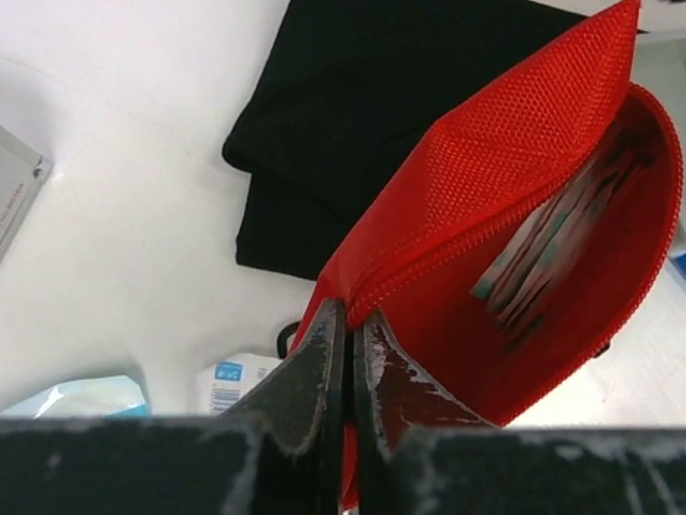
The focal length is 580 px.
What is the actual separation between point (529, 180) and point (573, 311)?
0.180 ft

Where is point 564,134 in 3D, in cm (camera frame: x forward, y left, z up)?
(11.7, -4.6, 2.6)

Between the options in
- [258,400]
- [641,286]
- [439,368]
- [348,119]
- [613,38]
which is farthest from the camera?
[348,119]

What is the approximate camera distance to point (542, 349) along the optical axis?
160mm

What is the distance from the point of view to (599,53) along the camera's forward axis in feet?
0.377

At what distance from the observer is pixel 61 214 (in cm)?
37.8

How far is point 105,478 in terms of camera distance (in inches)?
1.28

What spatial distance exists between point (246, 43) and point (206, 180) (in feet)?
0.344

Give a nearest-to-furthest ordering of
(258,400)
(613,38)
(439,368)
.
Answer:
1. (258,400)
2. (613,38)
3. (439,368)

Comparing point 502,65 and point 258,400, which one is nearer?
point 258,400

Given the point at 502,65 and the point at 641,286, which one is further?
the point at 502,65

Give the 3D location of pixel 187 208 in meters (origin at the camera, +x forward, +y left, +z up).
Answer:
(0.382, 0.103, 0.033)

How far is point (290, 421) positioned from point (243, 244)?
298 mm

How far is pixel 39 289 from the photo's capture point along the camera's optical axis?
36.9 cm

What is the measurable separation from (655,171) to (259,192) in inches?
10.43

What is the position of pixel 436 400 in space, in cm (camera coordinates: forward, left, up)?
(8.4, -1.4, -2.1)

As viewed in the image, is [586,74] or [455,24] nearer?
[586,74]

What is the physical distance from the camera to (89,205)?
380 mm

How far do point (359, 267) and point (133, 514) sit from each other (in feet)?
0.327

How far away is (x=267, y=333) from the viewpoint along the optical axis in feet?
1.215

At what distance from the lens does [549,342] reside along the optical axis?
158mm

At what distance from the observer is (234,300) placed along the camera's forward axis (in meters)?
0.373

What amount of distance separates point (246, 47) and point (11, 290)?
0.736 feet
